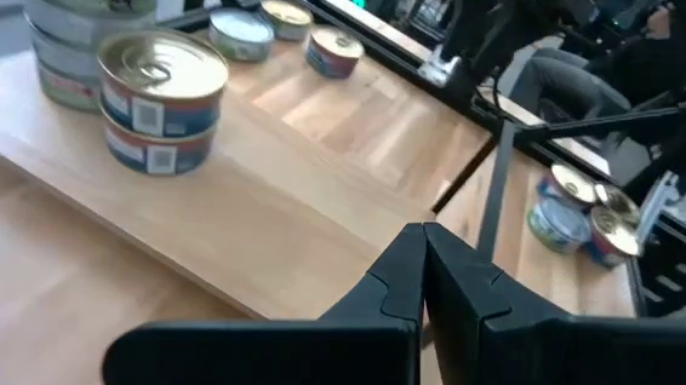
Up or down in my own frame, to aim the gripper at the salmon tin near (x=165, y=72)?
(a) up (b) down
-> a
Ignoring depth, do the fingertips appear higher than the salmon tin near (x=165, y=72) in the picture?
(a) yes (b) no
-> b
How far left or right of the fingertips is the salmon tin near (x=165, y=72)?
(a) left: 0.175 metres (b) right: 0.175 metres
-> a
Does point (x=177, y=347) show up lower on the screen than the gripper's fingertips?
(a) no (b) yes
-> b
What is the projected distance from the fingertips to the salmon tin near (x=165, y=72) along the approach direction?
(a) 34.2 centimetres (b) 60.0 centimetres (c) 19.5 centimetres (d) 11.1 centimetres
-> c
